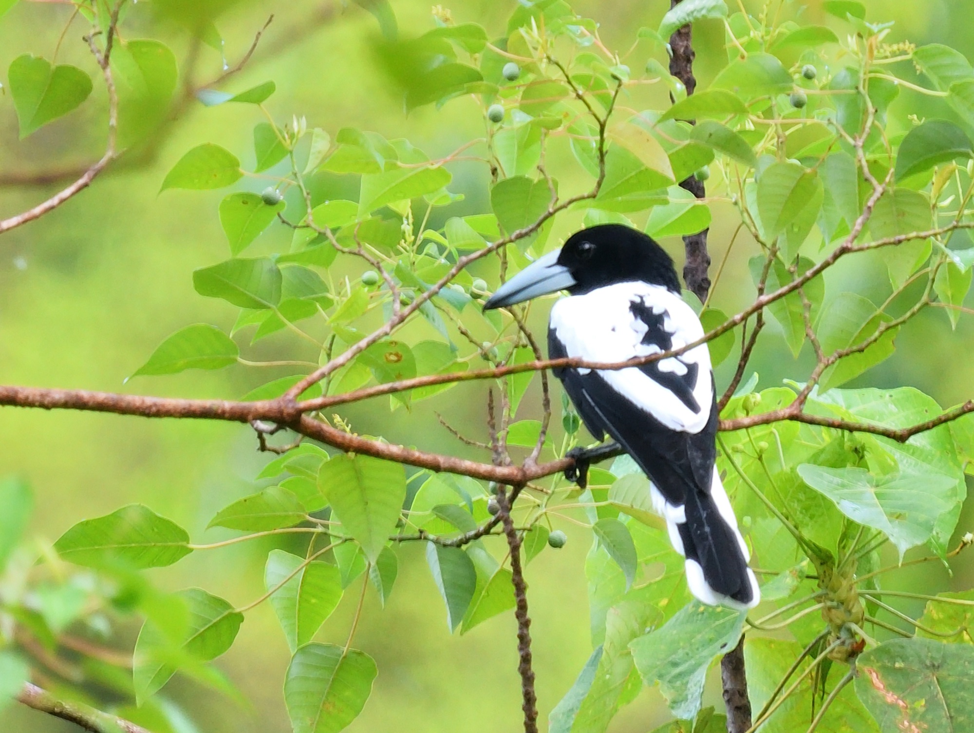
In three-dimensional space, how far apart are the black and white bird @ [645, 394] and the green leaf @ [885, 500]? Round it.
10 inches
Seen from the camera, which is farther off, the black and white bird @ [645, 394] or the green leaf @ [885, 500]?
The black and white bird
Estimate how far from the lens the point at [374, 482] is. Round it.
32 inches
